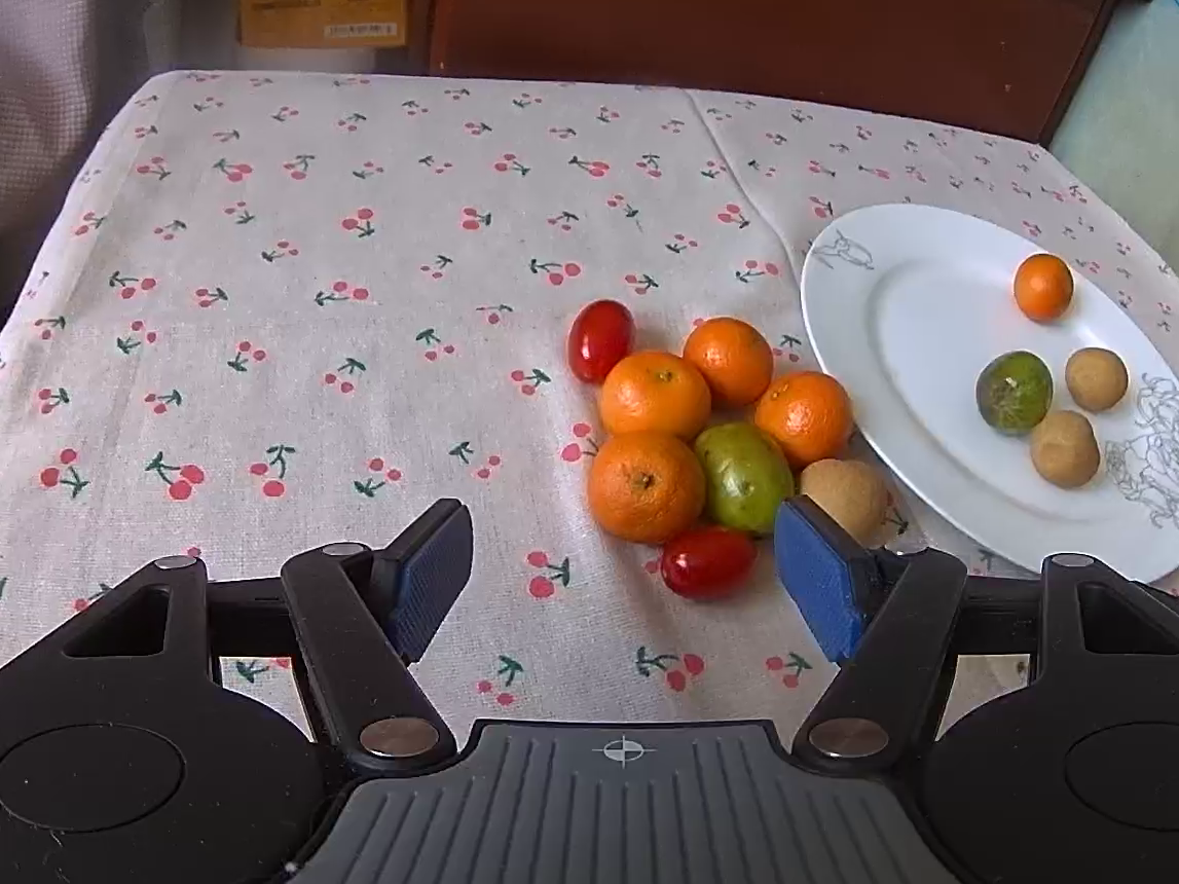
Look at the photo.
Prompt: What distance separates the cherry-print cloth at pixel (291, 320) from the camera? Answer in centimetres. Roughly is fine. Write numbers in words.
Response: twenty-three centimetres

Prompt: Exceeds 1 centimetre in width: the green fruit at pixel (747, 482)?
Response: yes

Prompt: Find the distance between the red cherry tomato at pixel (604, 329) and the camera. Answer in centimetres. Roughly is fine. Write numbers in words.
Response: twenty-four centimetres

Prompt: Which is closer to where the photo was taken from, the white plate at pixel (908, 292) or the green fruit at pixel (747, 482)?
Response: the green fruit

